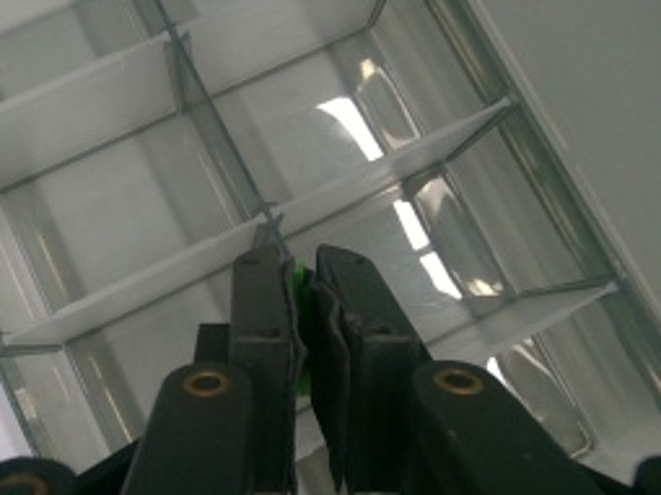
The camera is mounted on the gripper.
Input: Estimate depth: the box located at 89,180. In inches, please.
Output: 6.2
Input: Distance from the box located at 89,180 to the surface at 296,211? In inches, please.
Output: 2.7
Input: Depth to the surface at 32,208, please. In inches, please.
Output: 6.0
